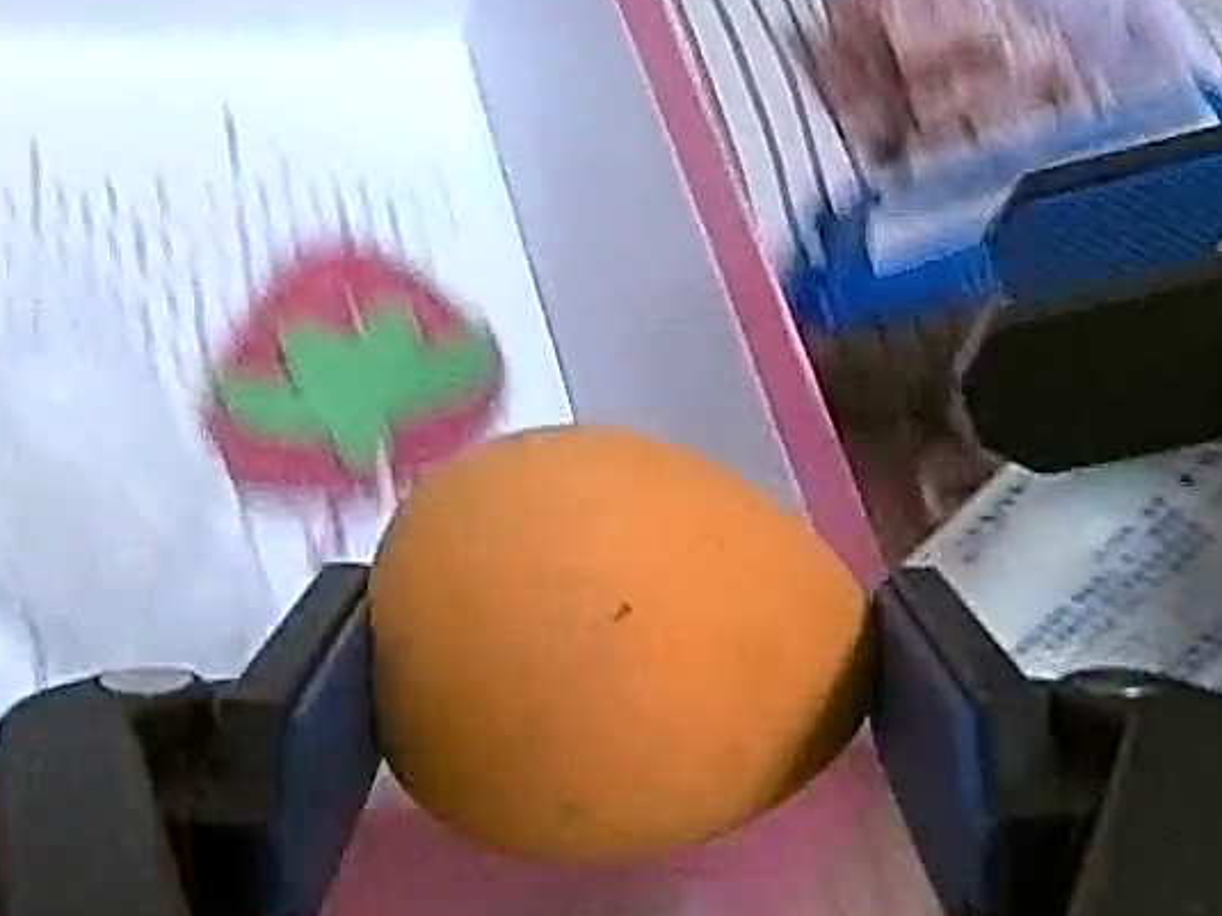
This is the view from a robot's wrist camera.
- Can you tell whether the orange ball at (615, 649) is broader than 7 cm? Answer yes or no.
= No
